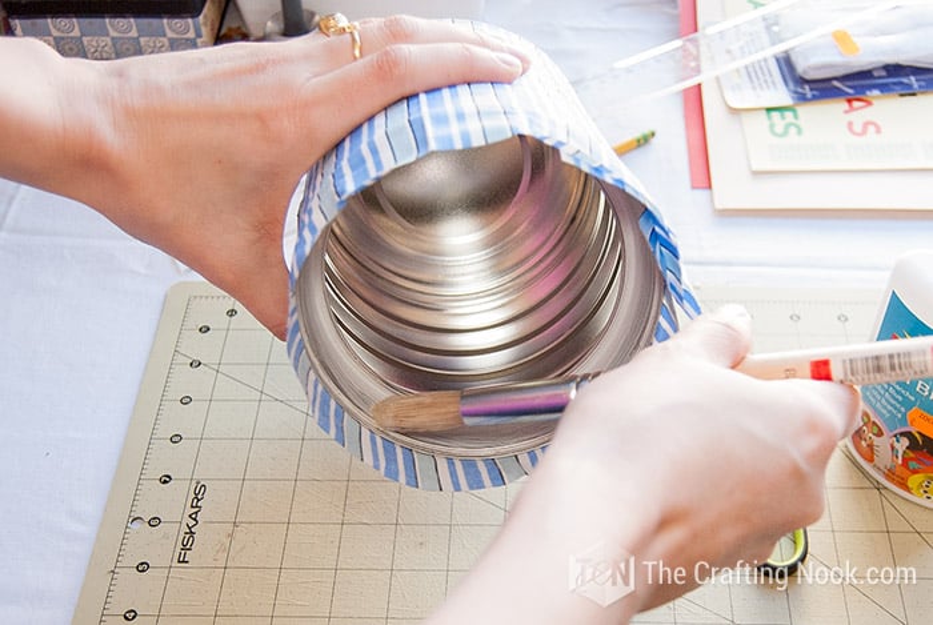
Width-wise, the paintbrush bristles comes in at 12 mm.
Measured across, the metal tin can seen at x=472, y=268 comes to 122 mm.
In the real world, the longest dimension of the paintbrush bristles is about 28 mm.
